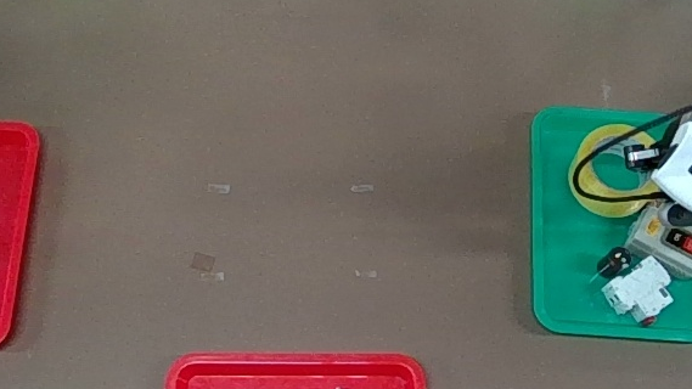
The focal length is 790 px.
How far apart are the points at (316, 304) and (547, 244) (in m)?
0.334
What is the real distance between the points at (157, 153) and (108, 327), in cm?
26.6
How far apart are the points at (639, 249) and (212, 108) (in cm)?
64.2
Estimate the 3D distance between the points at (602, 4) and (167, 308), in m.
0.814
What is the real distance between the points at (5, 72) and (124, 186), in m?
0.274
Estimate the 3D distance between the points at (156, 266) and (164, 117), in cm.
23.4
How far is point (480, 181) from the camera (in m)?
1.149
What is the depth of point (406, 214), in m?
1.135
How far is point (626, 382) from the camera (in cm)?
105.3
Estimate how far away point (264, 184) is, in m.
1.148
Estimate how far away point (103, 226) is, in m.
1.132
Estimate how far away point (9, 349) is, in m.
1.069
